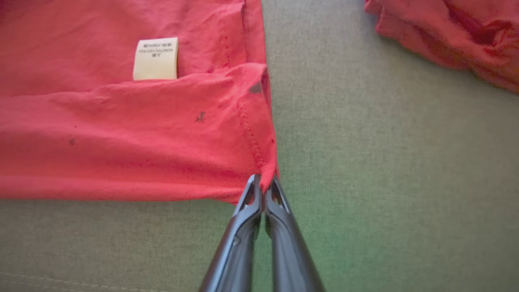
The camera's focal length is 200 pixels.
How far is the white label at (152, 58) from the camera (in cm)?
16.7
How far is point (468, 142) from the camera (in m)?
0.14
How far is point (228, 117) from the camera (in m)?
0.14
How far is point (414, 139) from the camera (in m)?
0.14
